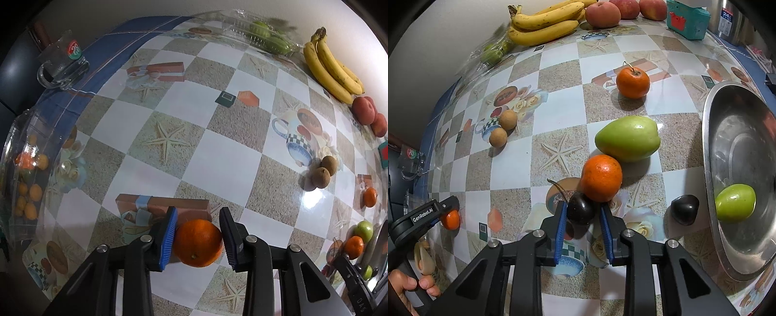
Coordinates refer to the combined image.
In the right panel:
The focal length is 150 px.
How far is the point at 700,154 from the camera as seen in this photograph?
0.383ft

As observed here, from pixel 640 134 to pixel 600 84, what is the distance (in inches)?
4.04

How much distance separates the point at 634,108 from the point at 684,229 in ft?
0.441

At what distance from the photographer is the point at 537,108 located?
0.179m

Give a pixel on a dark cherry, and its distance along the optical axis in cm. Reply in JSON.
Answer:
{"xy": [579, 214], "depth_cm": 11.3}

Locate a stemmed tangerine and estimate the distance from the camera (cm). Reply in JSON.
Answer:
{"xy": [633, 82], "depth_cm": 12.4}

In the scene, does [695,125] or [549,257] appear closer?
[549,257]

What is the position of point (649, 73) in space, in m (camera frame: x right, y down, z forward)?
(0.089, -0.122, 0.152)

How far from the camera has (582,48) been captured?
19.3cm

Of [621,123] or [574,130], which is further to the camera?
[574,130]

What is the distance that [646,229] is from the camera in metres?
0.116

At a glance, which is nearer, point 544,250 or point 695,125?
point 544,250

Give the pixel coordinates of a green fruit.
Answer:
(734, 203)

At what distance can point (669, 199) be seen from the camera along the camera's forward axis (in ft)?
0.384

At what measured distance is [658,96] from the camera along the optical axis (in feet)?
0.467

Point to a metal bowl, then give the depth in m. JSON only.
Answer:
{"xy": [708, 145], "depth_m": 0.088}

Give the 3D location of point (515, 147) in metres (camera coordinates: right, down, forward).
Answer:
(-0.082, -0.025, 0.173)

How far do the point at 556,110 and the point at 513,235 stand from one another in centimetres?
15.7

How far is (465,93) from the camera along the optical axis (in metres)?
0.274

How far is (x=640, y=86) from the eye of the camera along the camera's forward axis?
0.125 m

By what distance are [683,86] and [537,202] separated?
226 millimetres

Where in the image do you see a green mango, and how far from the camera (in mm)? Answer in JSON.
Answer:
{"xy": [627, 138], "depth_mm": 106}
